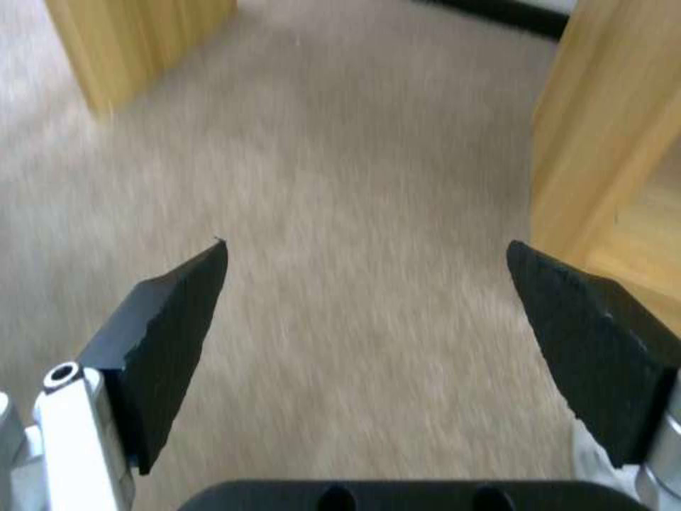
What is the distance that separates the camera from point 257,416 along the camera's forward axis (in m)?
0.308

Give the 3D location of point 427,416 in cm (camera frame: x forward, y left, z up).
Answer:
(32.0, -8.2, -11.4)

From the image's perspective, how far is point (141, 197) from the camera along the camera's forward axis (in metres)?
0.414

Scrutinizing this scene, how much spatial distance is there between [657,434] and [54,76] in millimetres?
717

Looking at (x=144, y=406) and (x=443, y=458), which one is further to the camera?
(x=443, y=458)

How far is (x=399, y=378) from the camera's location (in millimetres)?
334

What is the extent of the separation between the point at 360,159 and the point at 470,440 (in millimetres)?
287

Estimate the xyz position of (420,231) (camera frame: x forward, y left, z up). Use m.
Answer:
(0.418, -0.097, 0.021)

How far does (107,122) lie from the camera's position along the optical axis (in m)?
0.478

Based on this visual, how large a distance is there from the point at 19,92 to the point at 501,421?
0.710 meters

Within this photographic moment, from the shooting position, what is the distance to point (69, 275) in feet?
1.179

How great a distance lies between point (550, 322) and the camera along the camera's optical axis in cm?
10.0

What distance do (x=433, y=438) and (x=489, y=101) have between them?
418 millimetres

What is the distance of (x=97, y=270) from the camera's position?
36.5 cm

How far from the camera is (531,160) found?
1.601ft

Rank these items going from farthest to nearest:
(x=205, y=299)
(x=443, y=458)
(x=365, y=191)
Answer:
(x=365, y=191) > (x=443, y=458) > (x=205, y=299)

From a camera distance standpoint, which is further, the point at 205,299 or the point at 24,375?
the point at 24,375

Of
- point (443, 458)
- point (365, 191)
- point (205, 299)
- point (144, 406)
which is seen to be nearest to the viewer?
point (144, 406)

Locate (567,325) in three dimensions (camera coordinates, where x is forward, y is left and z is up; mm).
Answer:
(94, -63, -15)

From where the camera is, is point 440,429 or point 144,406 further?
point 440,429

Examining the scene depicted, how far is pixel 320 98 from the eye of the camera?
0.527 metres

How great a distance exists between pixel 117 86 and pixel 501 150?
0.576 m

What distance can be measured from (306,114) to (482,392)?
14.22 inches
